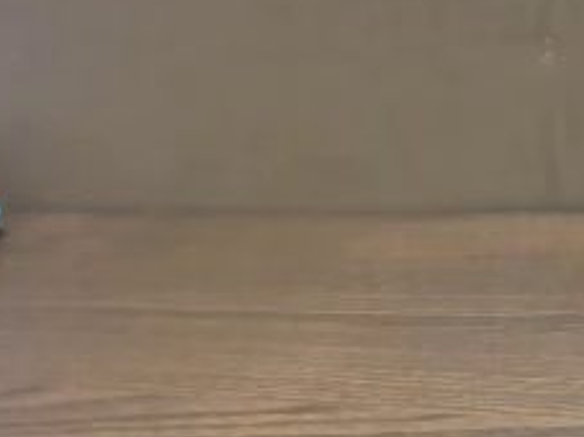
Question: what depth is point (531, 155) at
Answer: roughly 24.1 inches

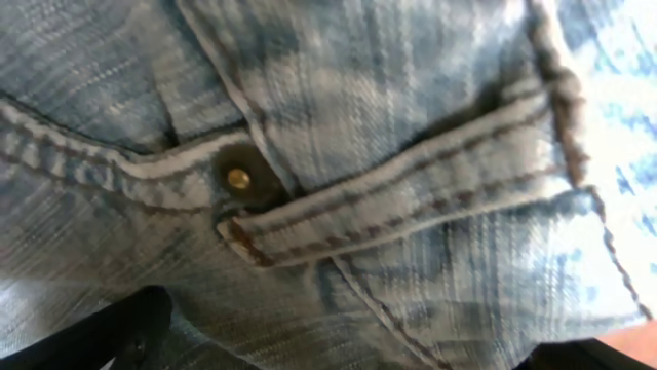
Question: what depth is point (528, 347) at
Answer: roughly 3.0 inches

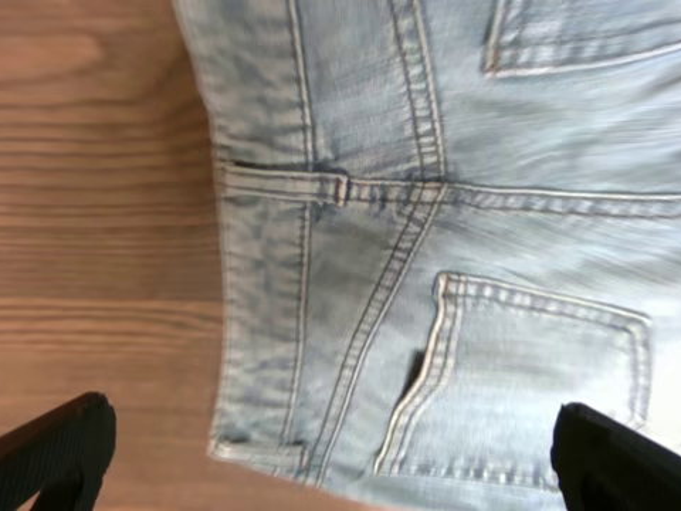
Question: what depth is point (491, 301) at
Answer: roughly 8.9 inches

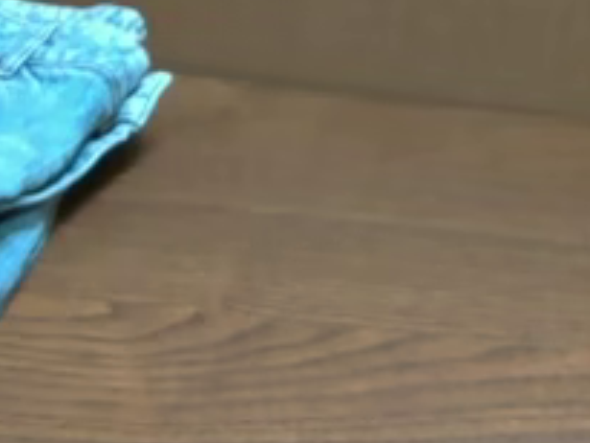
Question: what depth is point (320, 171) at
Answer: roughly 20.7 inches

